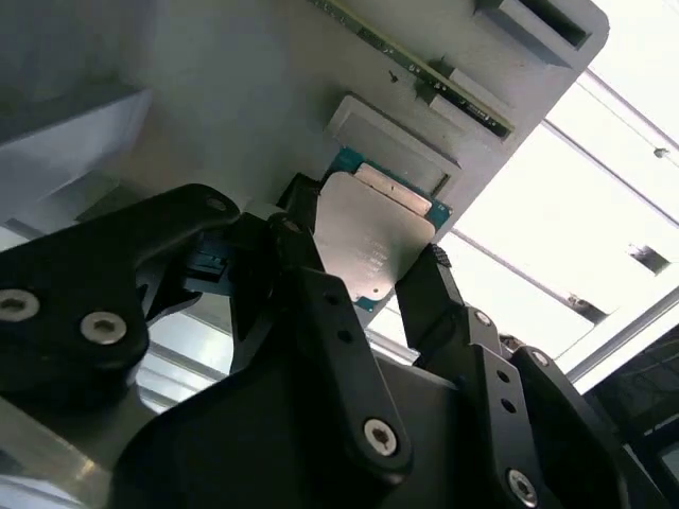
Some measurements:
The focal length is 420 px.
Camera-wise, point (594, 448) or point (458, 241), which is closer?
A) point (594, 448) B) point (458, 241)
A) point (594, 448)
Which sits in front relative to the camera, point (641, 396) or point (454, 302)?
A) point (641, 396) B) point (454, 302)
B) point (454, 302)
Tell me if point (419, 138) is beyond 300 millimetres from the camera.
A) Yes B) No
B) No
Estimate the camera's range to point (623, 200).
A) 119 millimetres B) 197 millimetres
B) 197 millimetres
